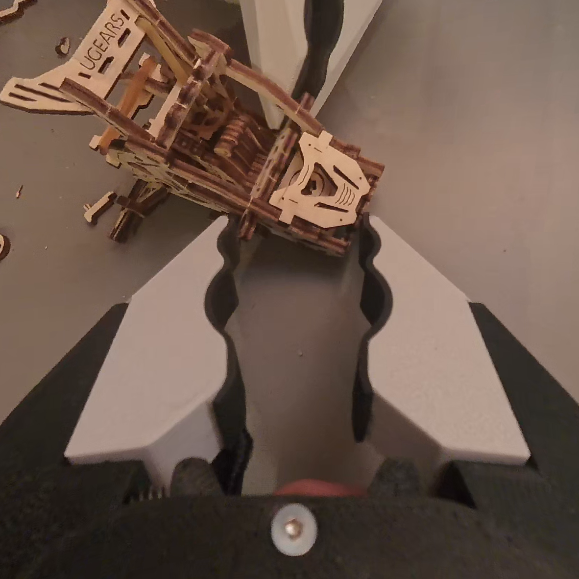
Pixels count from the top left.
Q: which one is more distant the spot at (168,64) or the spot at (573,516)
A: The spot at (168,64).
Q: Work out how far the light wooden model at (195,132) is from the camera's viewpoint.
A: Approx. 12.7 cm.
Q: distance the light wooden model at (195,132) and the grey table at (491,193)
A: Approx. 11.1 cm.
Q: How much farther away does the spot at (47,327) sit than the grey table at (491,193)?
A: Approx. 2.4 cm.
Q: Depth reading at the spot at (279,125)?
A: Approx. 13.8 cm.
Q: What distance is the spot at (149,432) from the camera at?
A: Approx. 6.7 cm.
Q: depth from camera for the spot at (570,157)
A: Approx. 14.3 cm.
